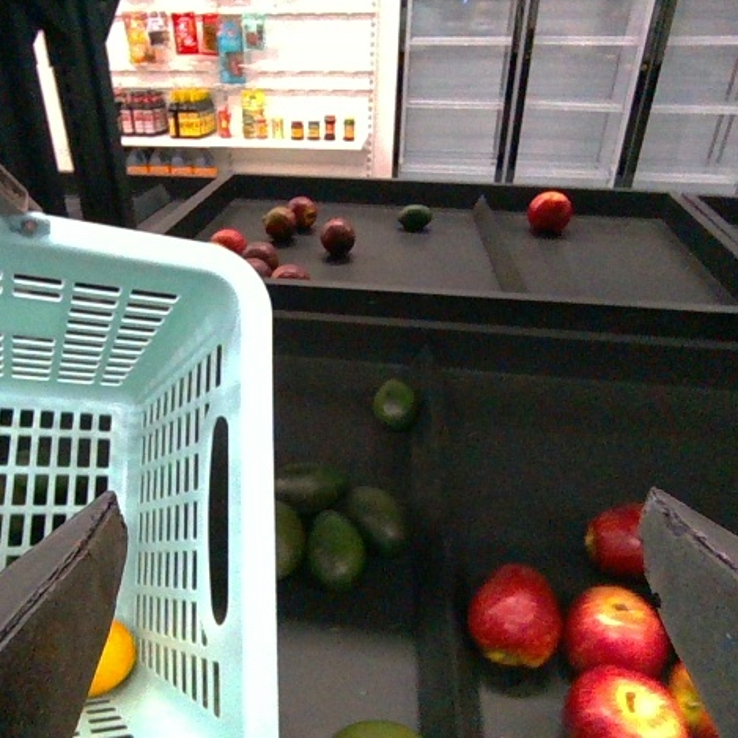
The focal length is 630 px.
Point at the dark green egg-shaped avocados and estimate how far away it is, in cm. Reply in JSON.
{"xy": [339, 549], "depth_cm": 62.8}
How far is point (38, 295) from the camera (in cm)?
32.6
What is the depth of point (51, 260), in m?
0.295
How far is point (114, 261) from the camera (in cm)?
30.4
